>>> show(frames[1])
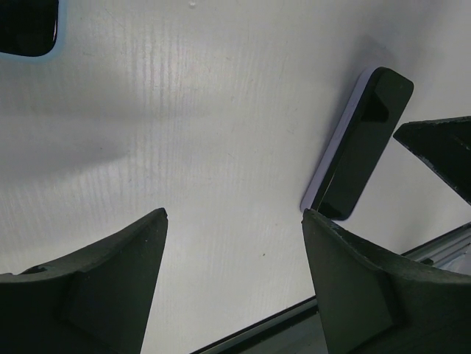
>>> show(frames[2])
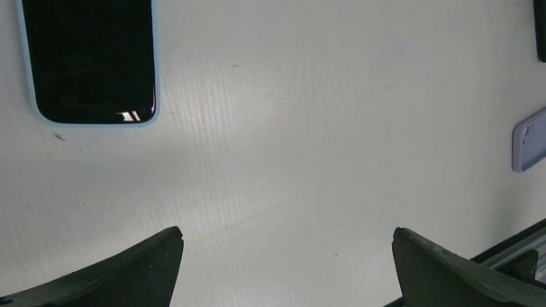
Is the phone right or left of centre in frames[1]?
Right.
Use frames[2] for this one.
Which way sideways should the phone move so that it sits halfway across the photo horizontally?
Right.
